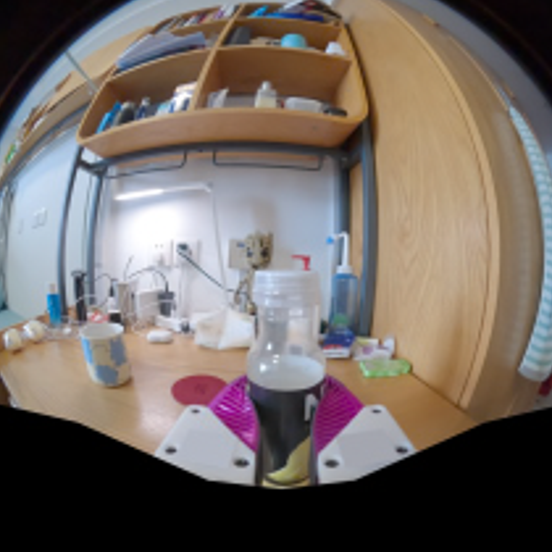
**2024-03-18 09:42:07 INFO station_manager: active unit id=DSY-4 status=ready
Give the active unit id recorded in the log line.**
DSY-4

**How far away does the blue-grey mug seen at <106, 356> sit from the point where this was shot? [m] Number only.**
0.245

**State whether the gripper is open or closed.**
Closed around a bottle.

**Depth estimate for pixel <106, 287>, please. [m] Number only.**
0.656

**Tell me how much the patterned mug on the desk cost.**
Can't tell from the photo.

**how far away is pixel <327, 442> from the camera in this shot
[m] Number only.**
0.069

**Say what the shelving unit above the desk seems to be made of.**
It seems to be made of light wood, or a wood-look board.

